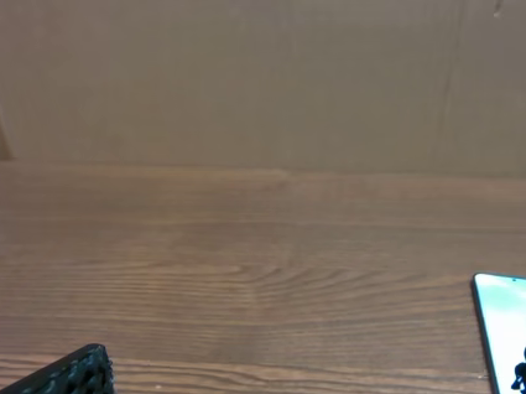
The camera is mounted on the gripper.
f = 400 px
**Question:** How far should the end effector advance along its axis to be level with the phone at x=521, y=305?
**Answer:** The gripper's remaining advance to be level with the phone at x=521, y=305 is 21.2 cm.

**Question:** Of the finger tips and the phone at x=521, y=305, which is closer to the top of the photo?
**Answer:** The phone at x=521, y=305 is nearer the top of the photo than the finger tips.

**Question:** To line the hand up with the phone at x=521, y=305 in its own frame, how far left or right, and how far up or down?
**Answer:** The in-plane displacement from the gripper axis to the phone at x=521, y=305 amounts to 18.8 cm right and 14.5 cm down.

